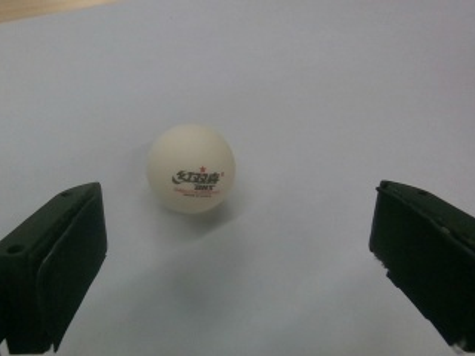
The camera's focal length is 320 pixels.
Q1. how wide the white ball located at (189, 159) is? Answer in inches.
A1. 1.4 in.

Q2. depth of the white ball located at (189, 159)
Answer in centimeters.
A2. 12.8 cm.

